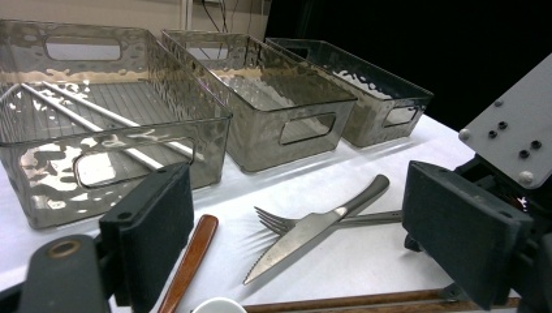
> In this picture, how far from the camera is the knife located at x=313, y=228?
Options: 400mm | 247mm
247mm
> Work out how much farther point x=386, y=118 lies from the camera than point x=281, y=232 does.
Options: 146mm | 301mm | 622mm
146mm
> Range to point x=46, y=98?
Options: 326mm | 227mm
326mm
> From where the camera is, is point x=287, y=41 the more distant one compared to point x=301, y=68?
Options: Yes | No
Yes
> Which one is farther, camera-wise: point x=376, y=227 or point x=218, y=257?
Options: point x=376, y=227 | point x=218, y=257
point x=376, y=227
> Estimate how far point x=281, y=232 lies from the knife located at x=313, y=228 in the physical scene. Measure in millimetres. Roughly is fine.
28mm
